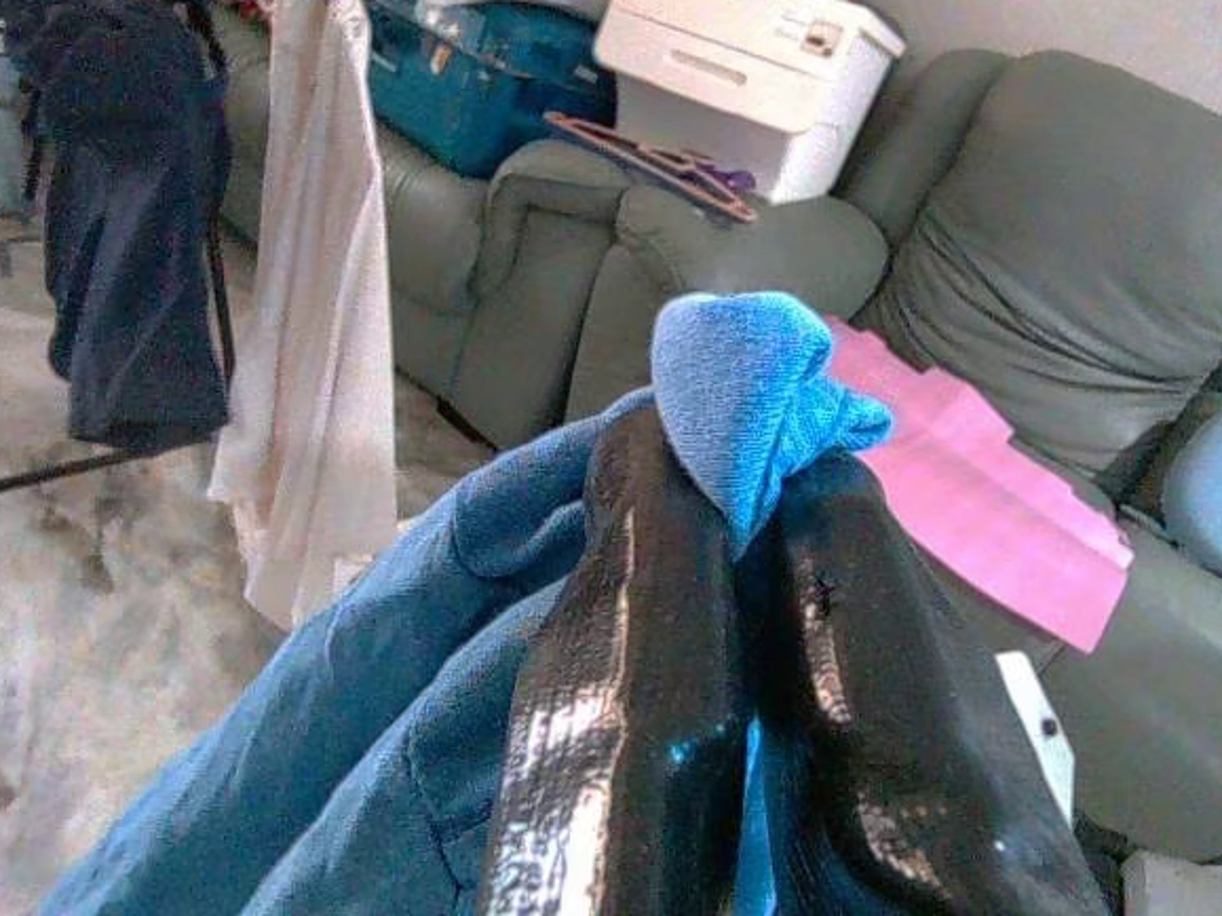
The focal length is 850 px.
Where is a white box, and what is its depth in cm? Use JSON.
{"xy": [748, 60], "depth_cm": 115.1}
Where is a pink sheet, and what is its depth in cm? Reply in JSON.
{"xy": [982, 494], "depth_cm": 103.8}
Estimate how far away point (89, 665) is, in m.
0.914
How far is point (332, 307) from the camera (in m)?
0.768
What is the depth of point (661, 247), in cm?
108.2
